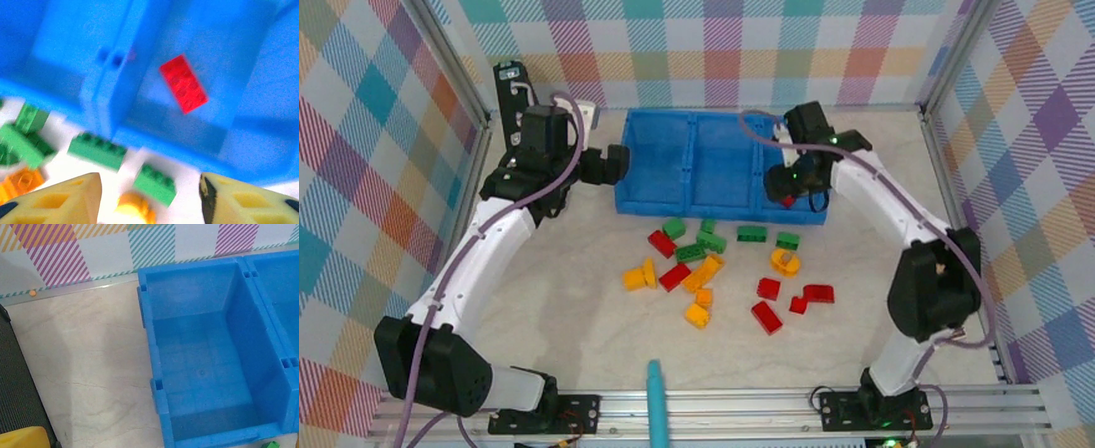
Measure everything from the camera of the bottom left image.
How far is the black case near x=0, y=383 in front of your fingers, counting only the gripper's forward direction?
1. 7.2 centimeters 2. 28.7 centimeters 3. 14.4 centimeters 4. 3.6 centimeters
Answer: 3. 14.4 centimeters
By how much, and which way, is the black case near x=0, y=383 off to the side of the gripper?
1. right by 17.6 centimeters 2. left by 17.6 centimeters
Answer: 2. left by 17.6 centimeters
